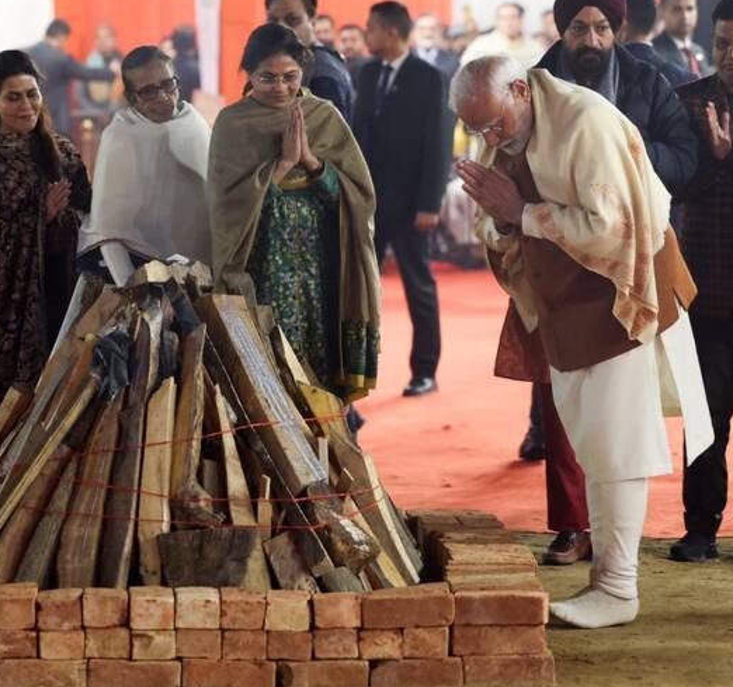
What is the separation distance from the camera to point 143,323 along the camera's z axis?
5.38 m

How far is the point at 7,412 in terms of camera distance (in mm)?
5698

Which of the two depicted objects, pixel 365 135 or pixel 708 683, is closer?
pixel 708 683

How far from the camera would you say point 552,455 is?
624 cm

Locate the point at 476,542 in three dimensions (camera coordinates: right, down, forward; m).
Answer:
(0.29, 0.53, 5.40)

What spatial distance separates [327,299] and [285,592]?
186 centimetres

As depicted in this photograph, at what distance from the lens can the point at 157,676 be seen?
486 cm

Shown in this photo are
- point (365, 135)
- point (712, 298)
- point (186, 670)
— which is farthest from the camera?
point (365, 135)

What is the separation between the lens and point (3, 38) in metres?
16.6

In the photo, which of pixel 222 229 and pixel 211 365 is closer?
pixel 211 365

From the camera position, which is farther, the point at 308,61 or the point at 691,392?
the point at 308,61

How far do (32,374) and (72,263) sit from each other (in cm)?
40

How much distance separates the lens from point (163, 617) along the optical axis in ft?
15.9

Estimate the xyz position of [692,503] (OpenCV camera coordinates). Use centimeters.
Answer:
(103, 50, 638)

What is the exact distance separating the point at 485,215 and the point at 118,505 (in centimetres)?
134

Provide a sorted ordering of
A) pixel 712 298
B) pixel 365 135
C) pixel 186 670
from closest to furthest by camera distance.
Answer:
1. pixel 186 670
2. pixel 712 298
3. pixel 365 135

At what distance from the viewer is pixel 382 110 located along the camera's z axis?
9.63 metres

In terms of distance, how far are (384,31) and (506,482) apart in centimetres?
280

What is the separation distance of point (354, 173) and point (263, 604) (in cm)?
213

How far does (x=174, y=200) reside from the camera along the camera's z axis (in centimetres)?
678

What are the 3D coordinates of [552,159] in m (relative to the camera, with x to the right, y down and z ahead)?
(0.50, -0.49, 5.38)

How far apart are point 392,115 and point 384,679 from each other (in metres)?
5.06

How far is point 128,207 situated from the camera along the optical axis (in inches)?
261
